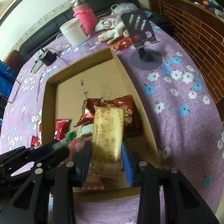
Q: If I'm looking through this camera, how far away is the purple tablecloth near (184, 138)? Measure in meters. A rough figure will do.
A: About 0.14 meters from the camera.
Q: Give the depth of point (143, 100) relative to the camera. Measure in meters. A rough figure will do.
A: 0.20 meters, roughly.
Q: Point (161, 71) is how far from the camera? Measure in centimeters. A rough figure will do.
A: Point (161, 71) sits about 21 centimeters away.
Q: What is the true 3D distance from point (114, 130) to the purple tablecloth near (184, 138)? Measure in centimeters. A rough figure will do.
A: roughly 12 centimeters
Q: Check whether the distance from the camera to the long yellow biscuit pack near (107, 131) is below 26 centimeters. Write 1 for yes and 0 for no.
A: 1
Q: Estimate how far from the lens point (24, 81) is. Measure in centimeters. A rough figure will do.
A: About 43 centimeters.
